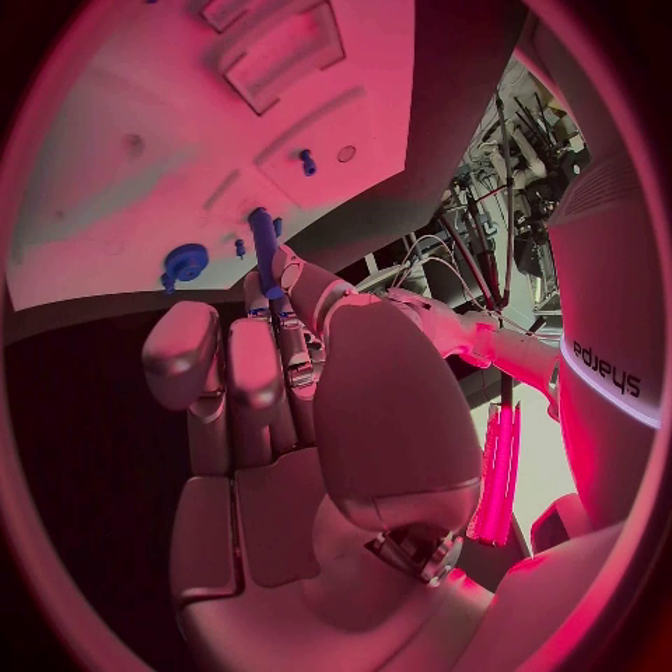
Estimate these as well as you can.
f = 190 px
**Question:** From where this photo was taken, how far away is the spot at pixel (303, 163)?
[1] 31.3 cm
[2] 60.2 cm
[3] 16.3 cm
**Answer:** 3

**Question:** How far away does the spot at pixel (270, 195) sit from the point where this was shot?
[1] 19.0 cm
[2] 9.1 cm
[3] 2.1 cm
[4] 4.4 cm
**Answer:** 1

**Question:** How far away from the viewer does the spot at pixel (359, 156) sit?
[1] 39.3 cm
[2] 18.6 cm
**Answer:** 2

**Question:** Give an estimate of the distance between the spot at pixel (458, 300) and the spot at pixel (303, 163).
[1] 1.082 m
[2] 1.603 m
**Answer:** 2

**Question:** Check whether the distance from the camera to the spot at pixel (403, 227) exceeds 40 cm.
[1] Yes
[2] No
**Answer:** 1

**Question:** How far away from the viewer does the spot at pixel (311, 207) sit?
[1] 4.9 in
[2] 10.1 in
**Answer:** 2

